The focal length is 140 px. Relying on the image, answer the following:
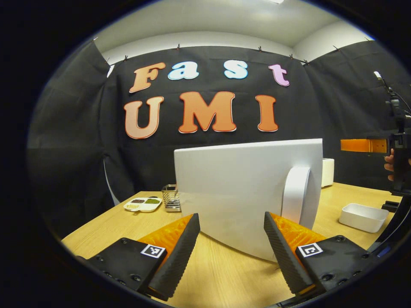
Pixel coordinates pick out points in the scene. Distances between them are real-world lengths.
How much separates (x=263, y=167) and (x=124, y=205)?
23.53 inches

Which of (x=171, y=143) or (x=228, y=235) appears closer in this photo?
(x=228, y=235)

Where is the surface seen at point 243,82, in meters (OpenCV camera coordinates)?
(0.253, -0.588, 0.837)

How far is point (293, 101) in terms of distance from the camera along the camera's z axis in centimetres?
84.4

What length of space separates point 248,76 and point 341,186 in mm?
1048

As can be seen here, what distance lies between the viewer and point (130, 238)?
0.275 meters

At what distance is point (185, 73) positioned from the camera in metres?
0.845

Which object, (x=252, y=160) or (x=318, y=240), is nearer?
(x=318, y=240)

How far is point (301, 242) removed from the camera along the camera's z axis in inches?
2.46

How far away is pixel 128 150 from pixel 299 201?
0.987m

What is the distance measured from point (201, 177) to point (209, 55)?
1123 mm

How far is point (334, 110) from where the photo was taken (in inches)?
26.17

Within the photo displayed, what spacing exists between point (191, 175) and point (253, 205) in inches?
6.40

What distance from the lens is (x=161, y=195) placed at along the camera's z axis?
29.11 inches

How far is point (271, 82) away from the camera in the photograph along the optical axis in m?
0.836

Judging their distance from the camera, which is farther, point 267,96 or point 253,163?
point 267,96

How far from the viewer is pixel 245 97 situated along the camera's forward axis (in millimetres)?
835

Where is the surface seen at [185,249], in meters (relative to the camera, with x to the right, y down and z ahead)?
(-0.021, 0.088, 0.086)

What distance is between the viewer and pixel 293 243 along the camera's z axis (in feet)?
0.214

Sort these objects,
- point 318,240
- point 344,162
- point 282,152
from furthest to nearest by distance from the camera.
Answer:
point 344,162 → point 282,152 → point 318,240

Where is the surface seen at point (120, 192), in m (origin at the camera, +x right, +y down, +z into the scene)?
(-0.687, 0.331, 0.901)

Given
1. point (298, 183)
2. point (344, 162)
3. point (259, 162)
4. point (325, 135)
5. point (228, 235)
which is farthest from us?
point (325, 135)

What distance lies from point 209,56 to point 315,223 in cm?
131.3
